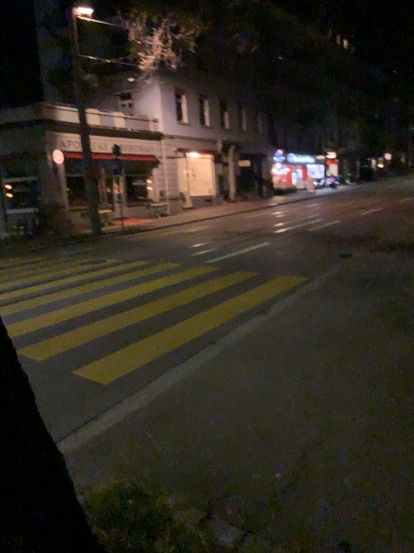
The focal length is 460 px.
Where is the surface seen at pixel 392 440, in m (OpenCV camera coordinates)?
(1.13, 1.03, 2.79)

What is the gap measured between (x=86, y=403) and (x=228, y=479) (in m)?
1.84

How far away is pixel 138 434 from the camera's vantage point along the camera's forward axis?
10.1 feet

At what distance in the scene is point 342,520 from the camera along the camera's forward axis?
6.91ft

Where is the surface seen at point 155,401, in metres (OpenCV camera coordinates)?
(-0.41, 1.07, 3.76)

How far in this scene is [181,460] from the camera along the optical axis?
2709 millimetres

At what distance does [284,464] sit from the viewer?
260 cm

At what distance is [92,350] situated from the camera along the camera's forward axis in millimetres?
4980

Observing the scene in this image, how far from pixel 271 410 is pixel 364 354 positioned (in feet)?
4.54

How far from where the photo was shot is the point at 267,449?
111 inches

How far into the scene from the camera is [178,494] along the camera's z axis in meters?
2.33

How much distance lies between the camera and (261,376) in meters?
4.07

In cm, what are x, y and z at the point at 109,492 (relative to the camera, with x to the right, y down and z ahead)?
(-44, 103, 213)

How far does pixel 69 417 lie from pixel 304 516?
2202mm

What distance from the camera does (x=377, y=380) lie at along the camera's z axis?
3703 mm
